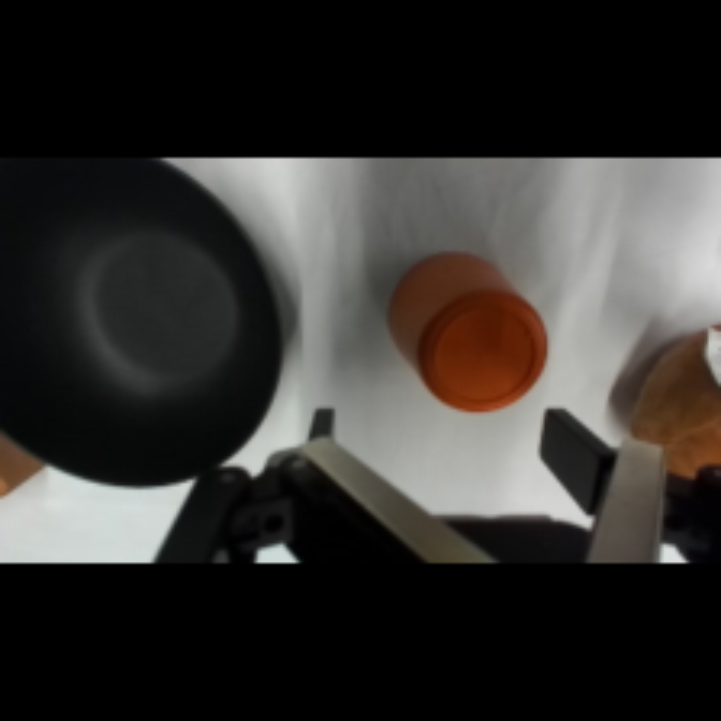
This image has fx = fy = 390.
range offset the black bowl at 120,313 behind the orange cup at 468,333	0.081 m.
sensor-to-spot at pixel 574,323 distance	0.247 m.
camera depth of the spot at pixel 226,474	0.101 m.
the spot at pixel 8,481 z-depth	0.259 m.
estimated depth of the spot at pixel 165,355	0.259 m.
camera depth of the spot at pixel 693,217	0.227 m.
